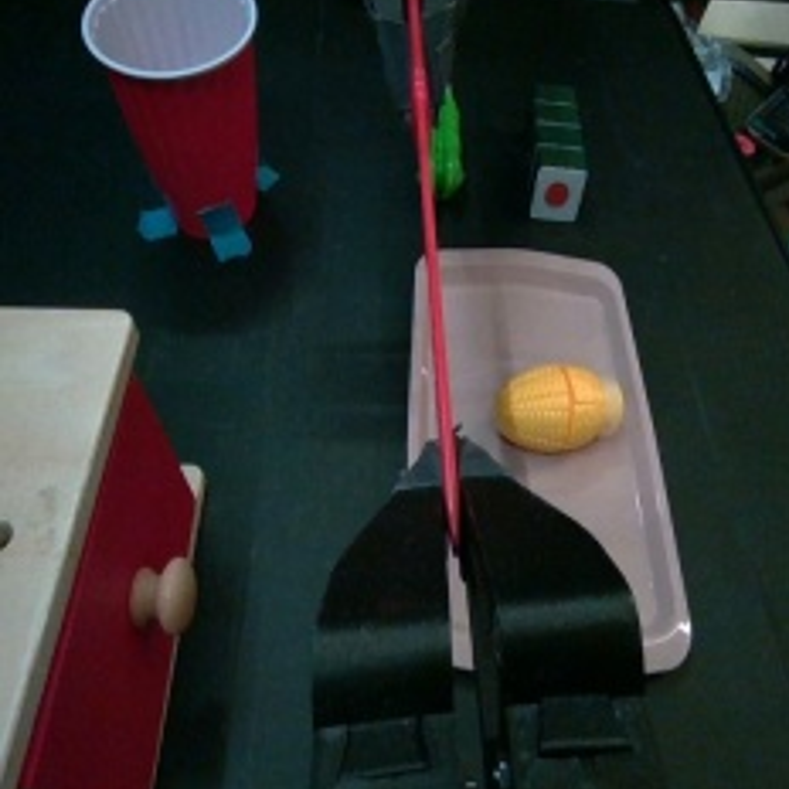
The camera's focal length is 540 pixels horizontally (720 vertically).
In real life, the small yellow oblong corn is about eight centimetres long.
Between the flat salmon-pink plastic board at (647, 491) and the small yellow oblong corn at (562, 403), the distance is seven centimetres.
